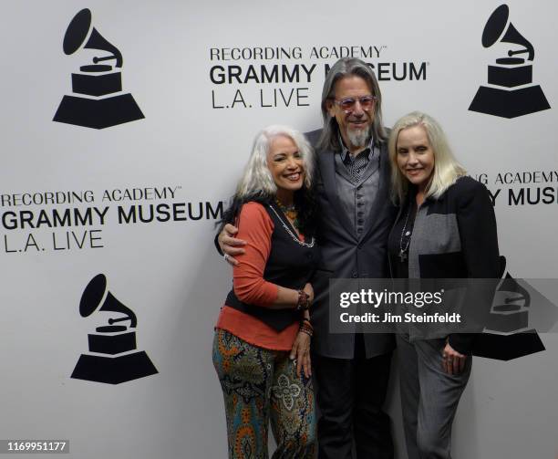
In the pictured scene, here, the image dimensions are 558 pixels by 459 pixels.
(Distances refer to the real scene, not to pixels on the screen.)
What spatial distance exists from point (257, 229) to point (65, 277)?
949mm

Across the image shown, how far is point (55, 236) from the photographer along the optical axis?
7.22ft

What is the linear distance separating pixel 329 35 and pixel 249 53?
0.33 m

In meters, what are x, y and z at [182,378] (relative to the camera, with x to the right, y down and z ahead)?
(-0.41, 0.63, 2.32)

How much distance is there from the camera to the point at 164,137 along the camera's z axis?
218cm

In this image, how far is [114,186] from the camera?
2191 mm

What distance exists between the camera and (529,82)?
2234 millimetres

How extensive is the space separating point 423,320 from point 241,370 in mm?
629

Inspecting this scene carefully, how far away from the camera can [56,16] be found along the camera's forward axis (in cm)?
210

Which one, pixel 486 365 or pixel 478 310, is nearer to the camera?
pixel 478 310

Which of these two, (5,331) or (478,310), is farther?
(5,331)

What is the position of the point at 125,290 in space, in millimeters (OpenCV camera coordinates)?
(-629, 250, 2242)

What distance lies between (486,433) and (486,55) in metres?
1.62

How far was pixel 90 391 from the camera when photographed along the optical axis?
228 centimetres

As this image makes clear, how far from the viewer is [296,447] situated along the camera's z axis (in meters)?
1.90

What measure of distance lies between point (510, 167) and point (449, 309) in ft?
2.71

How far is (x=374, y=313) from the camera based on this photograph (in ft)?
6.61

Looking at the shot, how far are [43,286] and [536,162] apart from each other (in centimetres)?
209

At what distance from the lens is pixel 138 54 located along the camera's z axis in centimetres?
213

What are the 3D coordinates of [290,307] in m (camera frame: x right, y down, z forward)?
(0.04, 0.26, 1.82)
